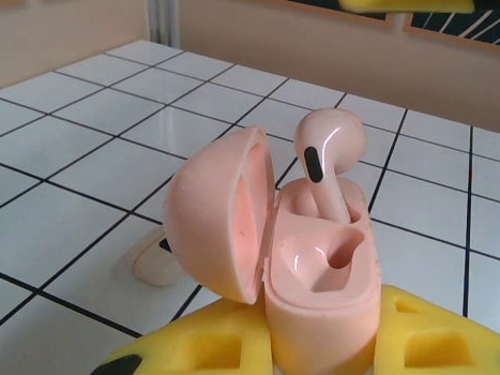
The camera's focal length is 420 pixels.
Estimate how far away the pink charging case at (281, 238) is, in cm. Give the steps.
Actual span ≈ 4.4 cm
Endpoints: (200, 152), (374, 337)
Span in pixels = √((374 − 200)² + (337 − 152)²) = 254 px
Distance = focal length × actual span / span in pixels = 420 × 4.4 / 254 = 7.3 cm
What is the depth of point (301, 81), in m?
0.703
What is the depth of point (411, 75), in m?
0.702
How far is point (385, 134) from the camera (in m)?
0.580
